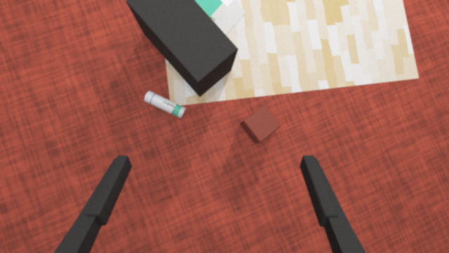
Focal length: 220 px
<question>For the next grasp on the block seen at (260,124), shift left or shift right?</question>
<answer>right</answer>
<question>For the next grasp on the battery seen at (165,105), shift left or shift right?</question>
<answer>left</answer>
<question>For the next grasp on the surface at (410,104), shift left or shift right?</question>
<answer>right</answer>
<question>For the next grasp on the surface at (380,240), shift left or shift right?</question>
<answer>right</answer>
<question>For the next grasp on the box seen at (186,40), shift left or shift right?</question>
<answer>left</answer>
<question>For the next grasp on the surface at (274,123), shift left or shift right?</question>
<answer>right</answer>
